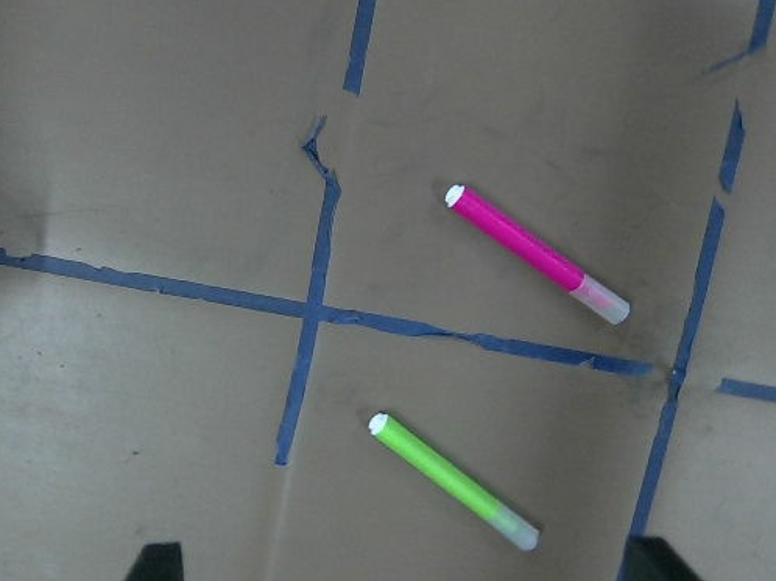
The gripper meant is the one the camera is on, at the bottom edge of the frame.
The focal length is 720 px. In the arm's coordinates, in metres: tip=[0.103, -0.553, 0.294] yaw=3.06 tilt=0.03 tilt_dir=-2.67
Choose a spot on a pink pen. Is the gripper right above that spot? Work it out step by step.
Pink pen: at (465, 201)
Where the gripper would land: (354, 353)
Offset right in the image: about 0.068 m
Offset up in the image: about 0.093 m
Image right, in the arm's axes = (cos(yaw), sin(yaw)) = (cos(3.06), sin(3.06)) = (-0.997, 0.082)
Image up, in the arm's axes = (-sin(yaw), cos(yaw)) = (-0.082, -0.997)
Move = offset right * image right + offset up * image up = 0.068 * (-0.997, 0.082) + 0.093 * (-0.082, -0.997) = (-0.075, -0.087) m
New position = tip + move = (0.103, -0.553) + (-0.075, -0.087) = (0.028, -0.640) m
Length of the move = sqrt((-0.075)^2 + (-0.087)^2) = 0.115 m
Lined up (within 0.02 m)? 0.115 >= 0.02, so no
